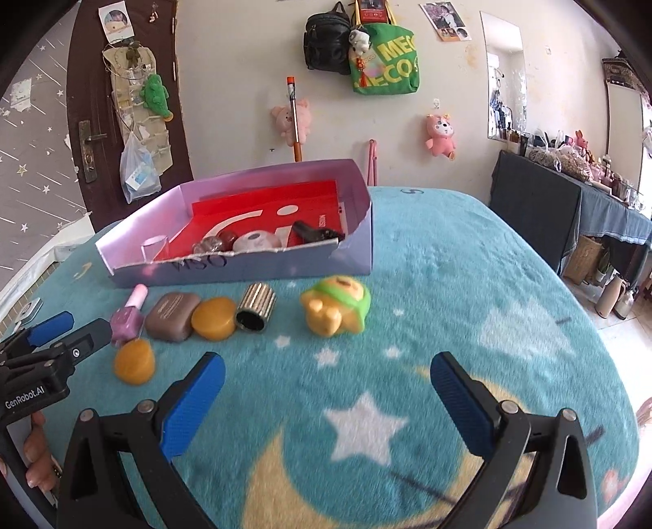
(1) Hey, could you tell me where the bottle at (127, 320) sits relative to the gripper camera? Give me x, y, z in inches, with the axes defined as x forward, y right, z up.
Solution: 6.5, -6.8, -1.3
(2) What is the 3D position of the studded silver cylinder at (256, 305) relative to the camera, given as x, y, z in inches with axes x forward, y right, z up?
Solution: 6.5, -1.9, -0.6
